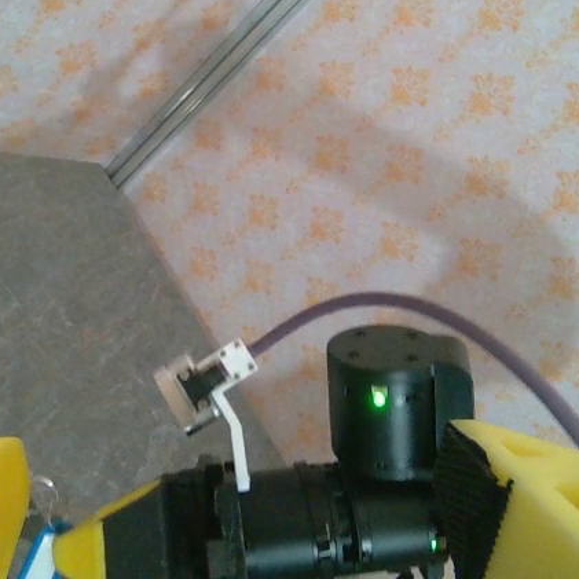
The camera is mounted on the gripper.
Prompt: Depth to the green light @ (378,392), please. (in millimeters) Digits only.
Response: 251

Prompt: How much lateral travel brings the tool tip in line with the green light @ (378,392)? (in millimeters)
Response: 69 to the right

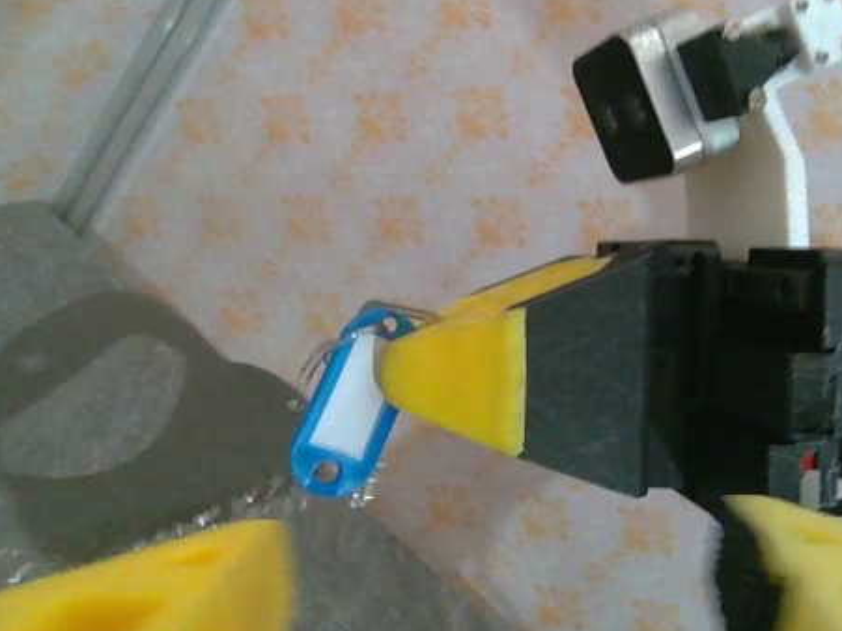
Prompt: Depth to the blue tag, please. (in millimeters) Digits only.
Response: 178

Prompt: How much lateral travel brings the tool tip in line with the blue tag? (in millimeters)
Response: 38 to the left

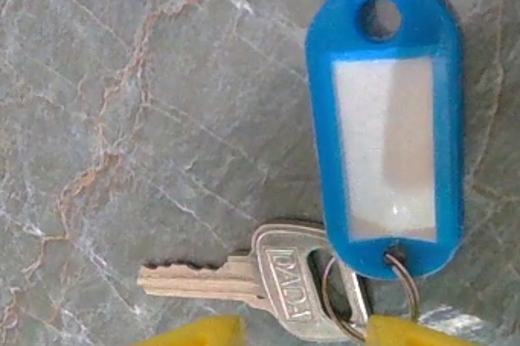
Prompt: Depth to the small silver key, please. (in millimeters) Digits only.
Response: 110

Prompt: How much lateral travel brings the tool tip in line with the small silver key? (in millimeters)
Response: 6 to the left

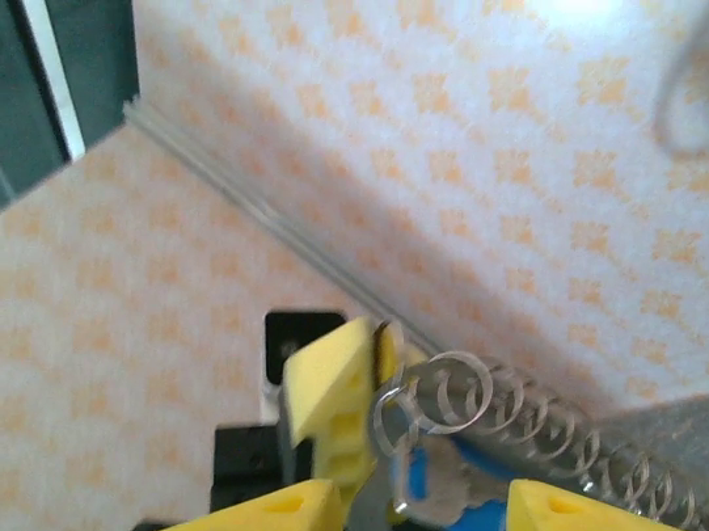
Prompt: Depth to the blue-headed key, please. (in millimeters) Digits only.
Response: 159

Prompt: How much lateral travel brings the tool tip in line with the blue-headed key? (in millimeters)
Response: 8 to the right

